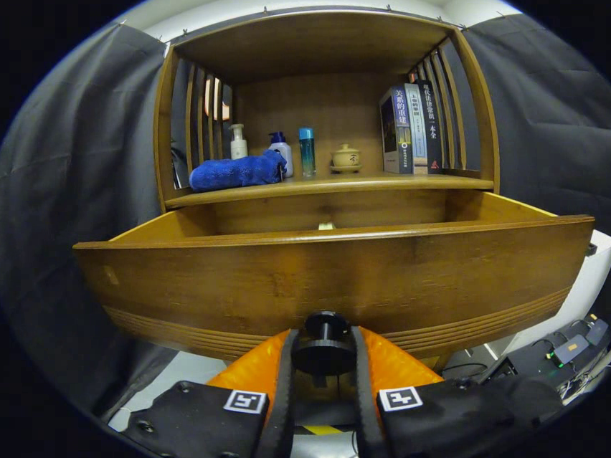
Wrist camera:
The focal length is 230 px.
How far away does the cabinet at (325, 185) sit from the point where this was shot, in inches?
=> Maybe 13.3 in.
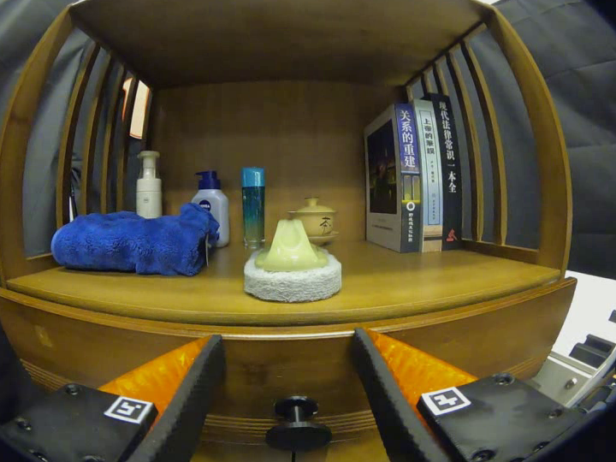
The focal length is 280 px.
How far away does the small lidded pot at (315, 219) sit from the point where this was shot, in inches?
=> Maybe 18.8 in.
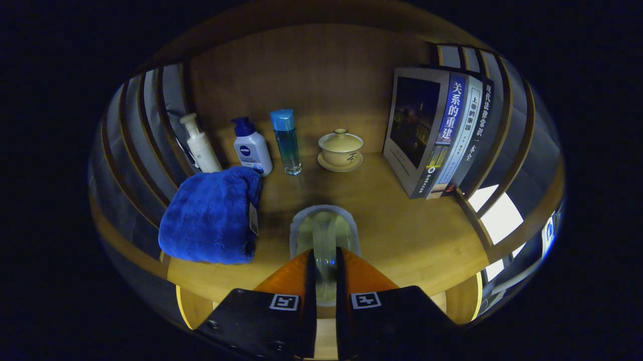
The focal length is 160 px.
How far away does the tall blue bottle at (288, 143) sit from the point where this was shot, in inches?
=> Maybe 11.3 in.
